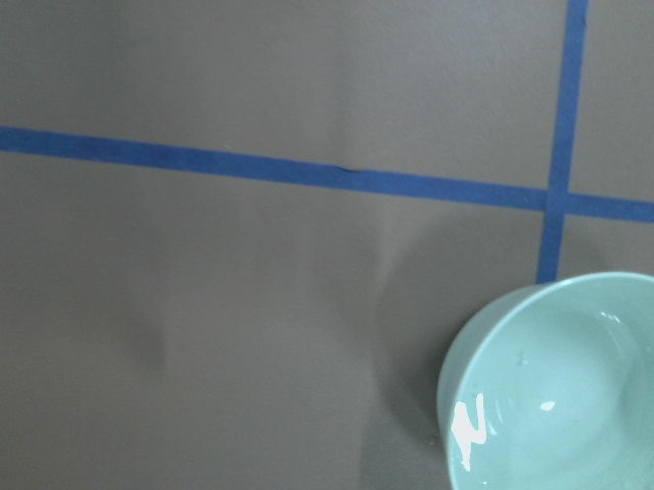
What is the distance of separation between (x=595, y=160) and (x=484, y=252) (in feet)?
0.214

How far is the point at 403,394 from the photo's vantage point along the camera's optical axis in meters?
0.209

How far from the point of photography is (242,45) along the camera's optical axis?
19.6cm

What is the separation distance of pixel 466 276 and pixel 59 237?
0.567 ft

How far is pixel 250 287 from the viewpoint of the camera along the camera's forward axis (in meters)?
0.201

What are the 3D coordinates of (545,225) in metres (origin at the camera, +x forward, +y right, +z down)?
(0.210, 0.097, -0.010)

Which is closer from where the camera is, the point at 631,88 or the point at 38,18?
the point at 38,18

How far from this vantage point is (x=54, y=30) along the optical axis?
0.624 feet

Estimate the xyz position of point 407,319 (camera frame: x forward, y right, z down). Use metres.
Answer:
(0.208, 0.035, 0.032)

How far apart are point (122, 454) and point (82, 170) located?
0.121 meters

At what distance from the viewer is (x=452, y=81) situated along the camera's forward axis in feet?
0.670

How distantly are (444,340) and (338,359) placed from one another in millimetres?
47

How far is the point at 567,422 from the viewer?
0.211 m

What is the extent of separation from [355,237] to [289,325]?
4.7cm

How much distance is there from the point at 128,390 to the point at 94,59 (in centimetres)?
13.7

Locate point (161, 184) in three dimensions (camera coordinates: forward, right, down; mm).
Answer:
(196, -68, -26)

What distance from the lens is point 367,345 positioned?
207 millimetres

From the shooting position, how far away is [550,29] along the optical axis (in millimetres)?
207

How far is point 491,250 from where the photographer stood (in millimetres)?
209
